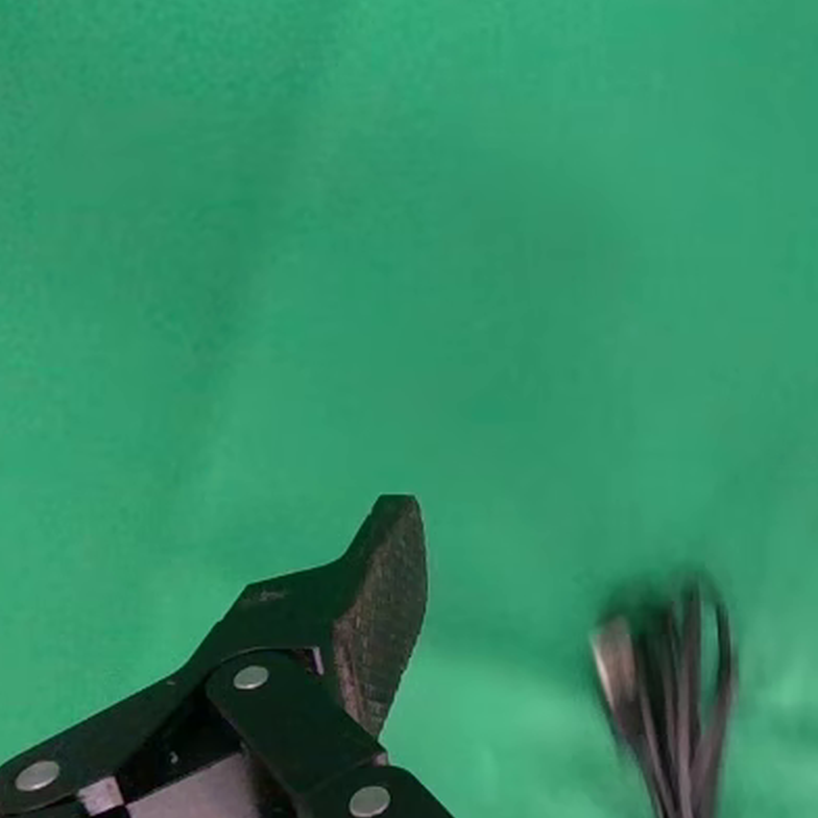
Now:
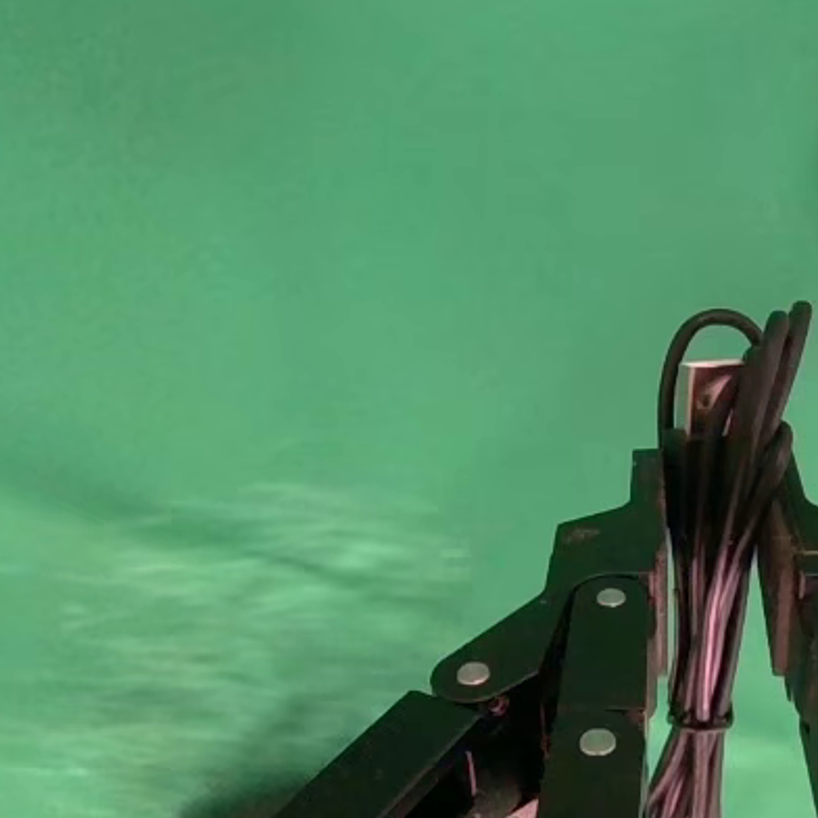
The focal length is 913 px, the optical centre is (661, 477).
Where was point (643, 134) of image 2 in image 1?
out of view
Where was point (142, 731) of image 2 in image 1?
out of view
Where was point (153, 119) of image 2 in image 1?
[542, 249]
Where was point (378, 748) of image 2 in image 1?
on the gripper
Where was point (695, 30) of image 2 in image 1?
out of view
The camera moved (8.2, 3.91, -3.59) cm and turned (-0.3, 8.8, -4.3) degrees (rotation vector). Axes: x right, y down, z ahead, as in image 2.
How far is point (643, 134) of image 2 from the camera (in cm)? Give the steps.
Match in image 1: out of view, so can't triangulate
Depth ≈ 28.8 cm
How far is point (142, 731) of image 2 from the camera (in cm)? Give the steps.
Match in image 1: out of view, so can't triangulate
Depth ≈ 26.8 cm
